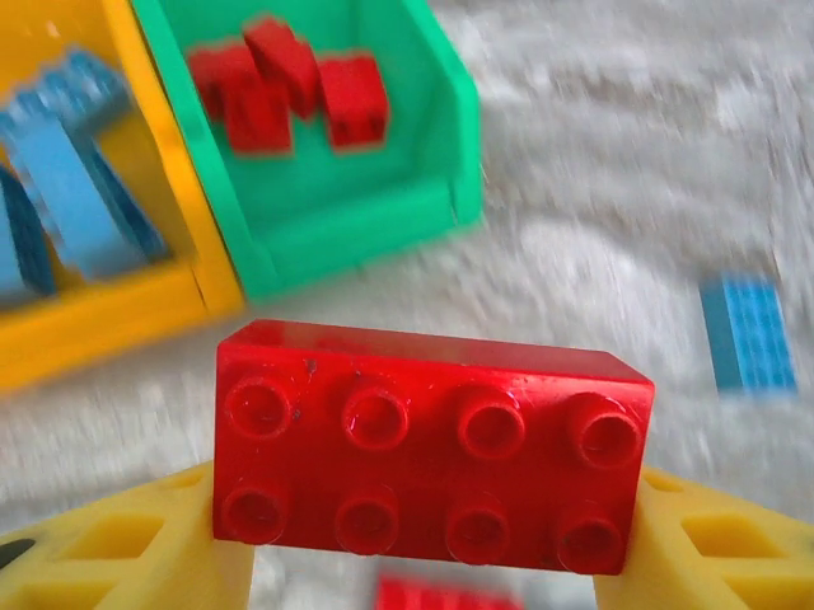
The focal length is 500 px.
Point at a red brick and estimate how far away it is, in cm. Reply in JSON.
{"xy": [433, 451], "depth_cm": 7.0}
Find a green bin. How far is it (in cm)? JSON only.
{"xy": [368, 228], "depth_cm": 22.8}
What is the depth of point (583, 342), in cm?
27.3
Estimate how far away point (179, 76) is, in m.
0.195
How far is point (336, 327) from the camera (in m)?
0.083
